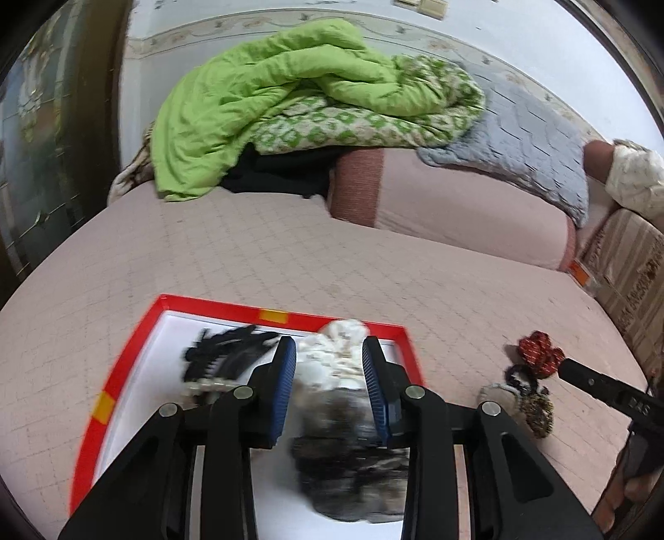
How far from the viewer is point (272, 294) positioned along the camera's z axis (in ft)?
1.013

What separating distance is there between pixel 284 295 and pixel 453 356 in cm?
22.1

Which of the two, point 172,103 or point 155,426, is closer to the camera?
point 155,426

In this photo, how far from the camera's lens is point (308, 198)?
56.8 cm

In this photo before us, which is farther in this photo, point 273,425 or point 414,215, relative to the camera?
point 414,215

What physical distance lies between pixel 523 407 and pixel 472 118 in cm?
58.7

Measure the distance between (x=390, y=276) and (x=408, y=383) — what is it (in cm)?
31.1

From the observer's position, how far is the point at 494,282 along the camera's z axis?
431mm

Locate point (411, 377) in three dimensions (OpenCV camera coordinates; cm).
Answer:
(7.7, 9.4, 22.0)

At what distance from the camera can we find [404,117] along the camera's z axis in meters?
0.488

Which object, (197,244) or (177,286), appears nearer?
(177,286)

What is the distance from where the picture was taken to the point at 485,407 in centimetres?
6.1

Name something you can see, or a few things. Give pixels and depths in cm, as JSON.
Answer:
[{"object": "white fluffy scrunchie", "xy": [336, 353], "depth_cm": 21.5}, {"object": "red scrunchie", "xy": [540, 353], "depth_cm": 24.7}, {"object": "green quilt", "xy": [270, 104], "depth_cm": 47.7}, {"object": "red-rimmed white tray", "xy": [137, 332], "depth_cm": 18.6}]

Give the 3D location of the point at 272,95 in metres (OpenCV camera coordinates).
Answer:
(-0.133, -0.421, 0.468)

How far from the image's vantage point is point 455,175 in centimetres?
50.9

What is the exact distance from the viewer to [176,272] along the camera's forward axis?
1.001 ft

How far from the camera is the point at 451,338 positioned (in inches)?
11.65

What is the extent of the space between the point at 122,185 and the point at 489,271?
36.97 inches
